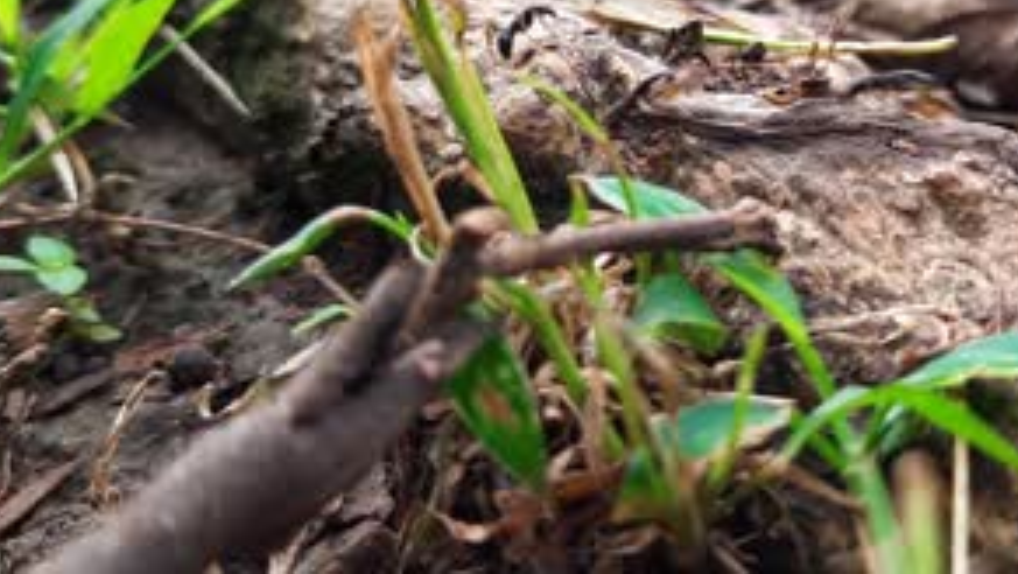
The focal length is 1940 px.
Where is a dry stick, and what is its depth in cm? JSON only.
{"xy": [397, 120], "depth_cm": 22.4}
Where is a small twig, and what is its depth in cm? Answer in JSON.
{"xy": [781, 43], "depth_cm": 28.0}
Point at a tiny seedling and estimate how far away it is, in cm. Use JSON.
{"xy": [54, 281], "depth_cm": 27.9}
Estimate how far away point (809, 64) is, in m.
0.29
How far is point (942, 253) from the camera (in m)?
0.25
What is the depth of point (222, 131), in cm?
32.9
